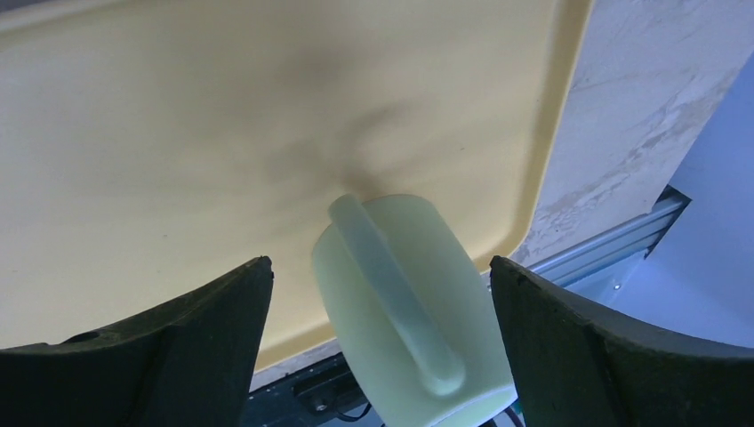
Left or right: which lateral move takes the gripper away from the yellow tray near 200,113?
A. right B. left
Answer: A
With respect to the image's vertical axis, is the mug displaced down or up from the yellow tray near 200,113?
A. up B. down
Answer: B
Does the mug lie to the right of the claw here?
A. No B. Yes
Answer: B
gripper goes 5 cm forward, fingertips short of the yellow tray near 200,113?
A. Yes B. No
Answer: B
